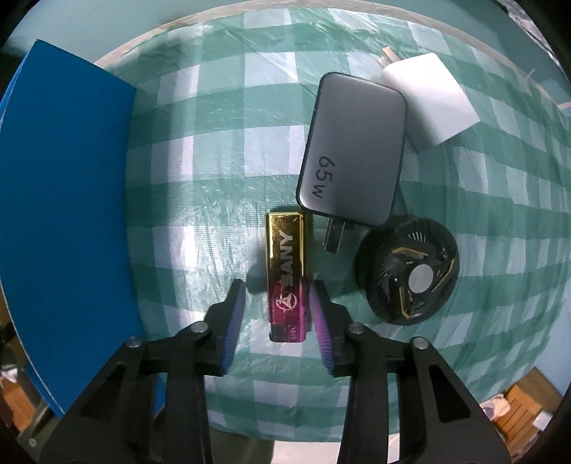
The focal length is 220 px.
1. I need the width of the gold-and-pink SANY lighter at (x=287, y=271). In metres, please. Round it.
I'd say 0.02 m.
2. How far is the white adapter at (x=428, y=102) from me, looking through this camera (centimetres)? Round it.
It's about 8 cm away.
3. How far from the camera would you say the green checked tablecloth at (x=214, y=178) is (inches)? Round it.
Estimated at 5 in.
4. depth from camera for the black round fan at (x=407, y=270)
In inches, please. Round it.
4 in or so.
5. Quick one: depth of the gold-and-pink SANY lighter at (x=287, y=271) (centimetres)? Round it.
Estimated at 12 cm.
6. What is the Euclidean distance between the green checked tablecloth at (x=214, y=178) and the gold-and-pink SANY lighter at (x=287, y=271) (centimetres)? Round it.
Just about 7 cm.
